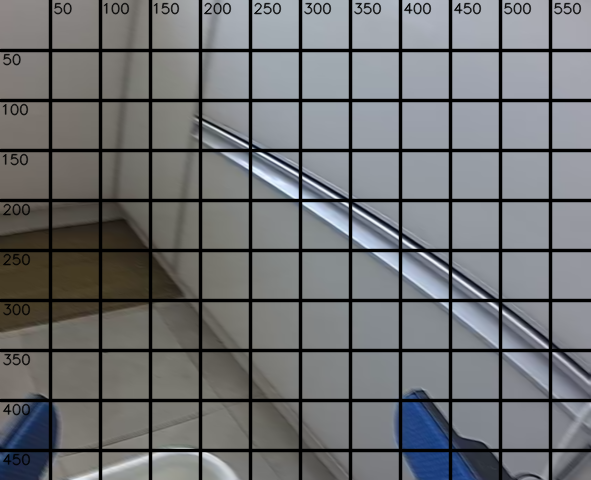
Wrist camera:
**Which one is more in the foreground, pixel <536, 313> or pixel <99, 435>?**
pixel <536, 313>

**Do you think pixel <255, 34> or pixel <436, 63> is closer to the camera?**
pixel <436, 63>

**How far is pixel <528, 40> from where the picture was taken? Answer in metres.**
0.302 m

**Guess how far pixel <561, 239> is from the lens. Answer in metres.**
0.310 m

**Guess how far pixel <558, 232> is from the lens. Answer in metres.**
0.311 m

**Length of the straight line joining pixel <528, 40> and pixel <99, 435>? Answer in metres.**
0.736 m

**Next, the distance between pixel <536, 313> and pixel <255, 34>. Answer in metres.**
0.506 m

